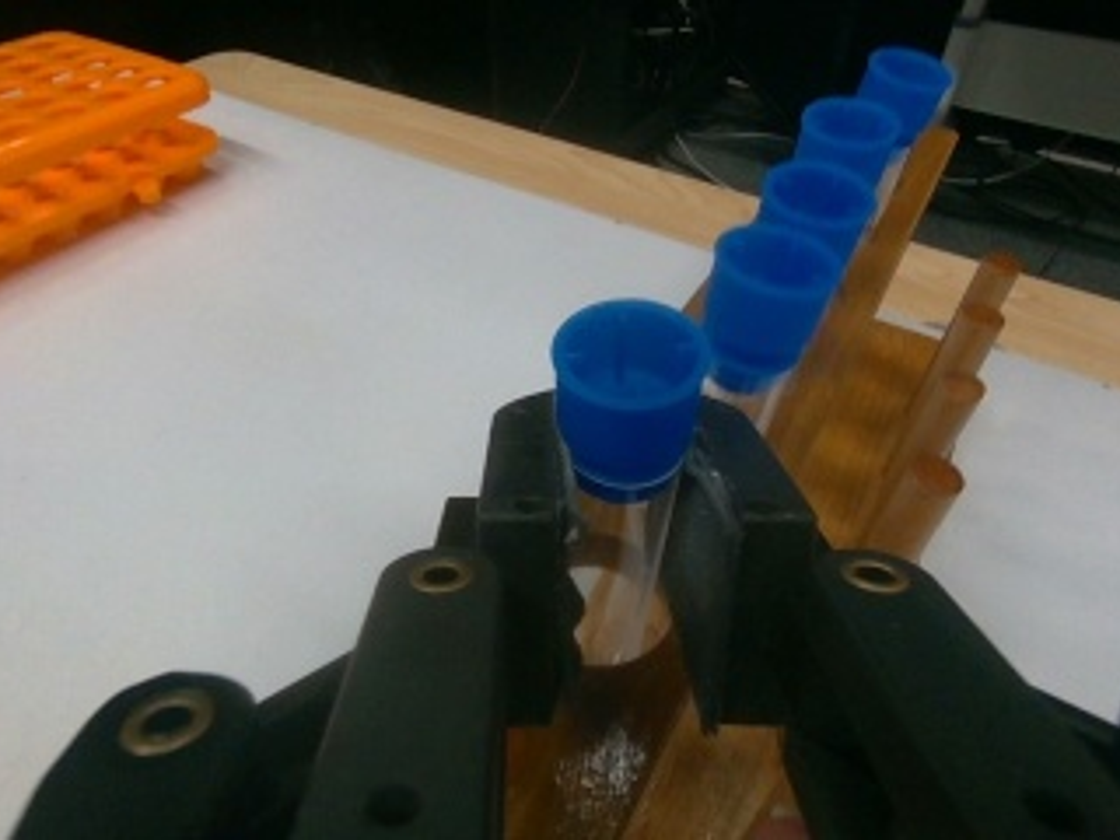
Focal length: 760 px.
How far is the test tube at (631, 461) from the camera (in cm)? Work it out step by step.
Actual size ≈ 4.1 cm
Opposite edges: (631, 302), (631, 659)
Size in the image = 659 - 302 = 357 px
Depth = focal length × actual size / size in the image = 760 × 4.1 / 357 = 8.7 cm
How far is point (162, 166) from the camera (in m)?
0.35
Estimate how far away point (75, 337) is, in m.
0.29
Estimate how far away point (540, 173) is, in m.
0.43
